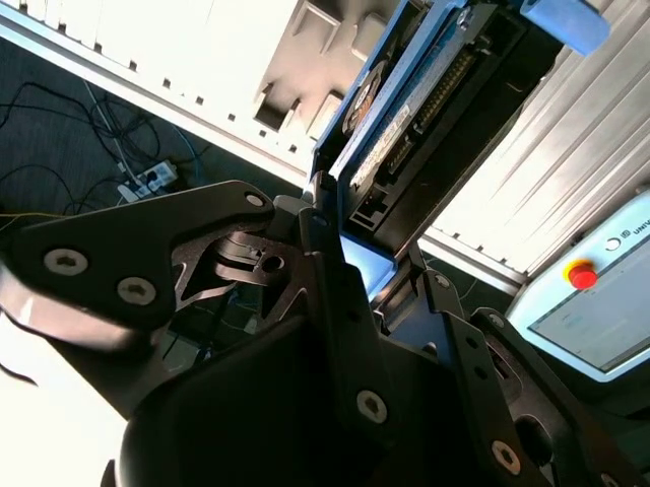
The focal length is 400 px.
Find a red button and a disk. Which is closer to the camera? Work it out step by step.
Red button: pixel (581, 275), depth ≈ 48.2 cm
Disk: pixel (406, 122), depth ≈ 12.2 cm
Depths: 12.2 < 48.2
Answer: disk
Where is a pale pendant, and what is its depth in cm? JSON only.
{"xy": [589, 305], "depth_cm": 52.5}
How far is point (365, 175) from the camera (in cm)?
13.4
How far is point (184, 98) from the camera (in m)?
0.455
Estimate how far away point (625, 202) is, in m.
0.481
